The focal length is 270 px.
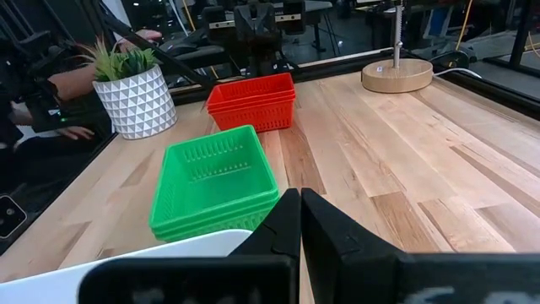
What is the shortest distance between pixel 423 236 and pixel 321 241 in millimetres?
234

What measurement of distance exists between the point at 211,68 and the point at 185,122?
609mm

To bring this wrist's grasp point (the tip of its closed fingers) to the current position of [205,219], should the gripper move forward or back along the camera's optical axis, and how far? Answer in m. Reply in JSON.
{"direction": "forward", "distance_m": 0.139}

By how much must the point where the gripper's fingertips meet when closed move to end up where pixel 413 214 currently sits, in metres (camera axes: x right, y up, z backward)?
(0.134, -0.046, -0.174)

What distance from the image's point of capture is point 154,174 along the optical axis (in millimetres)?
440

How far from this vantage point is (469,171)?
0.32 metres

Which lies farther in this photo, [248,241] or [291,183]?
[291,183]

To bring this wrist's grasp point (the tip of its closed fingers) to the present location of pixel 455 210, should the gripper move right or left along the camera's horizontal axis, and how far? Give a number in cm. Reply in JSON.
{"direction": "right", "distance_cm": 17.4}

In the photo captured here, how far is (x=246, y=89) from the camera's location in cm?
55.5

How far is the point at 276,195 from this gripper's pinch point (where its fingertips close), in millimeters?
143

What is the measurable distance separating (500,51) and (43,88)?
14.422 feet

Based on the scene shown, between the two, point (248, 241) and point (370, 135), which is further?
point (370, 135)

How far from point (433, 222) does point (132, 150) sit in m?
0.51

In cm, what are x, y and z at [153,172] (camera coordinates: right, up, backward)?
(-19.9, -3.3, -44.6)

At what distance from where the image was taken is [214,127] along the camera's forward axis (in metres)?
0.57

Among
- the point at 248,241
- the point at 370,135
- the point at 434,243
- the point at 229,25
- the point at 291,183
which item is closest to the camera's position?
the point at 248,241

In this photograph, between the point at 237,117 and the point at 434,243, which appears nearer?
the point at 434,243

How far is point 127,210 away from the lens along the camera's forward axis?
0.37 metres

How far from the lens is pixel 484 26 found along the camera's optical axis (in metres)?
3.45

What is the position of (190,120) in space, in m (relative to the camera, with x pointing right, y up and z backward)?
(-0.193, 0.074, -0.623)

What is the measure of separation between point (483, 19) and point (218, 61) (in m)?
3.88

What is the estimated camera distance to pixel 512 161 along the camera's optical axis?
0.33m

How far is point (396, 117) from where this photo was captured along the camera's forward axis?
0.46m

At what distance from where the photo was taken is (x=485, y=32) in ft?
11.42

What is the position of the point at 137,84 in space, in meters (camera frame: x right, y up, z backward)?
(-0.269, 0.132, -0.530)

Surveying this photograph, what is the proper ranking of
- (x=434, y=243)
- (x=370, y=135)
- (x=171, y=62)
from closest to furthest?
(x=434, y=243) < (x=370, y=135) < (x=171, y=62)

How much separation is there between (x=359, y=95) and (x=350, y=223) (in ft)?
1.77
